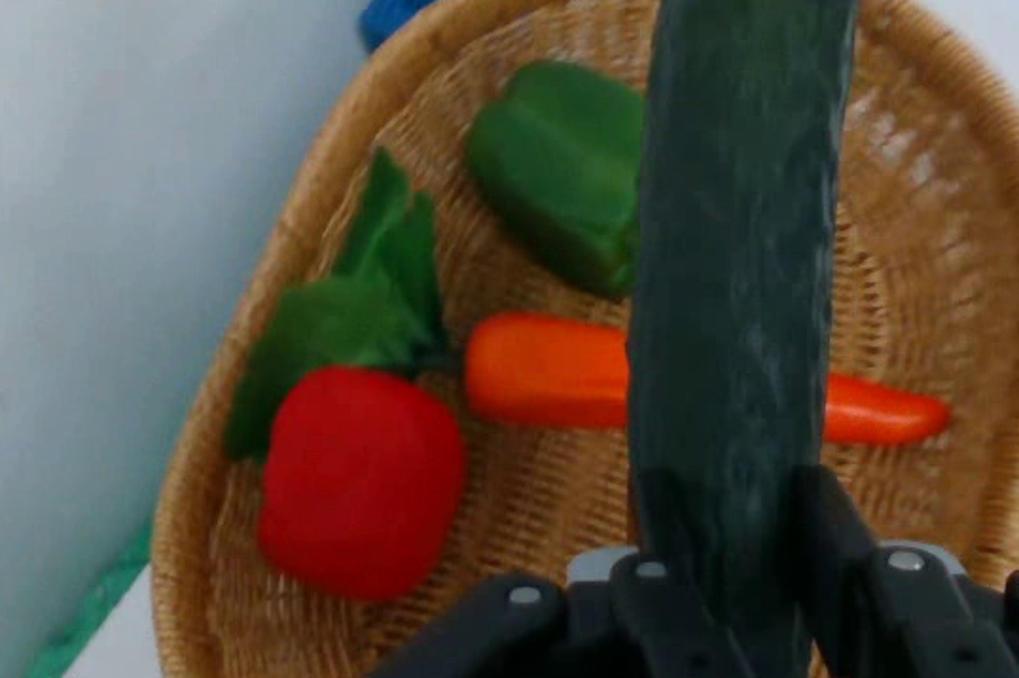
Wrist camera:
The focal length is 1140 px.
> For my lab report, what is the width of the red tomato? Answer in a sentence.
The estimated width of the red tomato is 2.5 in.
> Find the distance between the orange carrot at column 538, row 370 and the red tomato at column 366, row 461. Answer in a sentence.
A string stretched from the orange carrot at column 538, row 370 to the red tomato at column 366, row 461 would measure 2.8 in.
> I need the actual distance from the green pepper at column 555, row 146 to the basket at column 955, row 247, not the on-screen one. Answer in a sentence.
The 3D distance between the green pepper at column 555, row 146 and the basket at column 955, row 247 comes to 6.0 in.
